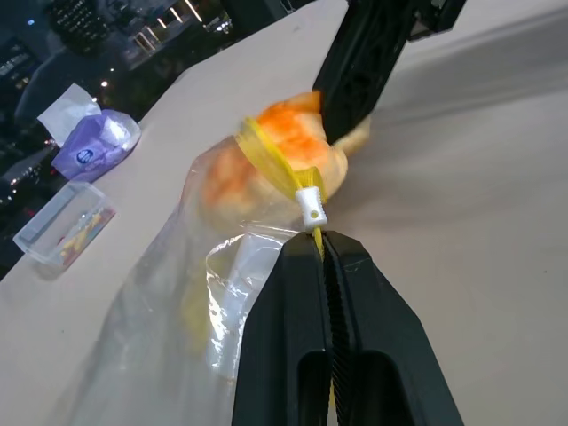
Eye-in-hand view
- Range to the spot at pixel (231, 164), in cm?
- 15.5 cm
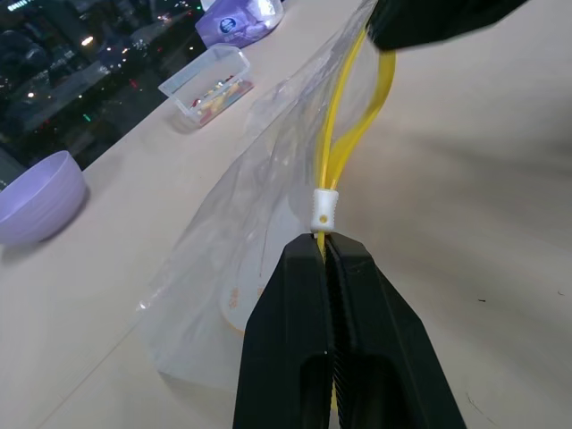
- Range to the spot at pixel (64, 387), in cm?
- 21.5 cm
